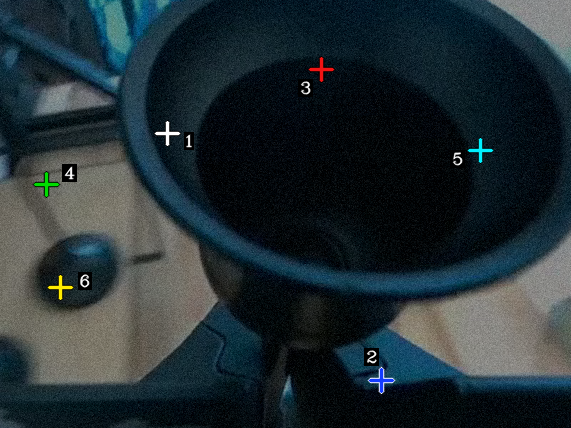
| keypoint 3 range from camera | 0.077m |
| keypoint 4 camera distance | 0.414m |
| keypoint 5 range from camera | 0.070m |
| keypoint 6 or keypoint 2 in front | keypoint 2 |
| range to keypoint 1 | 0.061m |
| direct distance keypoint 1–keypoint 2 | 0.042m |
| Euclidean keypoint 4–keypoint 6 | 0.138m |
